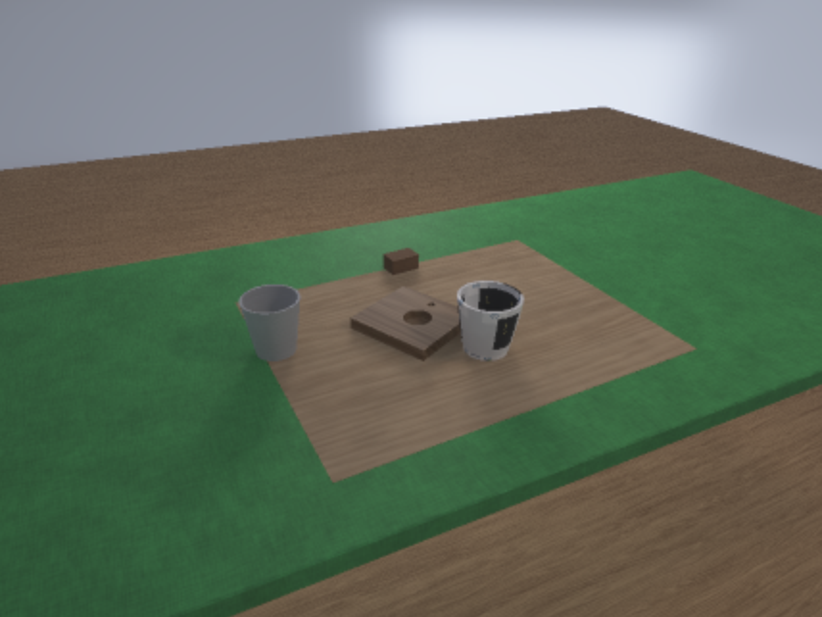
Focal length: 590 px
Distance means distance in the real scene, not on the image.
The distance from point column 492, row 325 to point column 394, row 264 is 11.2 inches.
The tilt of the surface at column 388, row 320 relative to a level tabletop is 0 degrees.
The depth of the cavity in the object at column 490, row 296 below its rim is 3.0 inches.
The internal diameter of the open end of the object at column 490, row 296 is 3.0 inches.
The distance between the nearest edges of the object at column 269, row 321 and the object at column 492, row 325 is 7.9 inches.
